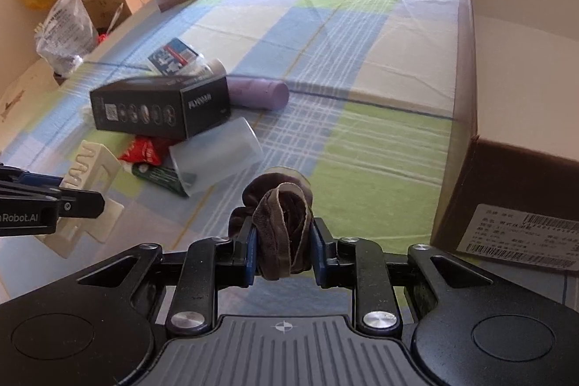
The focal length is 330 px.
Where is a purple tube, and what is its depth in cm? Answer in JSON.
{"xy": [246, 91], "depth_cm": 31.9}
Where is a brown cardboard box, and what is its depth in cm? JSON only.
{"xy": [538, 184], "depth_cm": 11.4}
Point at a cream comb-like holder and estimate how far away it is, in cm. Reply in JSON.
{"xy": [86, 172], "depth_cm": 19.1}
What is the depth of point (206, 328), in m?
0.055
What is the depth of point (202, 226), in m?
0.252
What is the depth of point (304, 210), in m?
0.123
